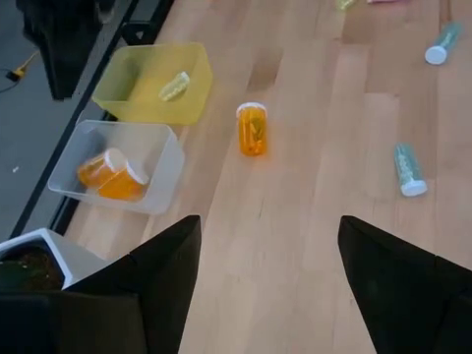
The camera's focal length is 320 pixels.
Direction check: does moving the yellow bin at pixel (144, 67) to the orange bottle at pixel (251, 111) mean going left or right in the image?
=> right
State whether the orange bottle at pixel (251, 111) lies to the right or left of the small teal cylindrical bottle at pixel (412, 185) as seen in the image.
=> left
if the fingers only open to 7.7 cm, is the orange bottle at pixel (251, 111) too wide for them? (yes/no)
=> no
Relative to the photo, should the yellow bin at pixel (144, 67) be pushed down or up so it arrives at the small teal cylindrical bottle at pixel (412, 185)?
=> down
